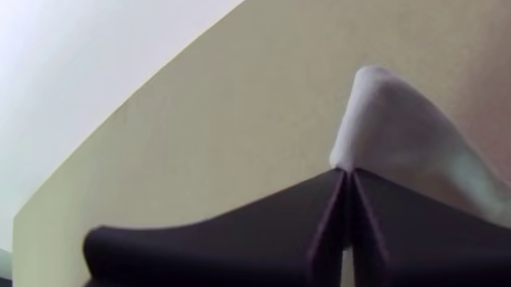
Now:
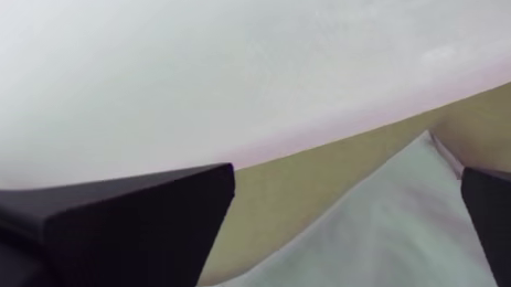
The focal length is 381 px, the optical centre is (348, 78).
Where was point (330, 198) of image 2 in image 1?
[225, 41]
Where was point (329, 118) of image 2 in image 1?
[225, 1]
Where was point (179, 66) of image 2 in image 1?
out of view
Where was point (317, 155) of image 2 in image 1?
[218, 22]
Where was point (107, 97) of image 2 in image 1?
[93, 25]
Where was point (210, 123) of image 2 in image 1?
[156, 24]
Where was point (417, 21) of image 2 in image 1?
out of view
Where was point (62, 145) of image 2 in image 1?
[68, 78]
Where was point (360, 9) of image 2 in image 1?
out of view
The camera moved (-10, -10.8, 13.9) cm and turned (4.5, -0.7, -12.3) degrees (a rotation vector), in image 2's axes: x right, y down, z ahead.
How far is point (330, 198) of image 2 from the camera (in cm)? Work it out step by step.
In image 1: (225, 41)
Lens distortion: too large to triangulate
Estimated depth ≈ 23.0 cm
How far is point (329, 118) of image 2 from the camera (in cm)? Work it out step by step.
In image 1: (225, 1)
Lens distortion: too large to triangulate
Estimated depth ≈ 26.8 cm
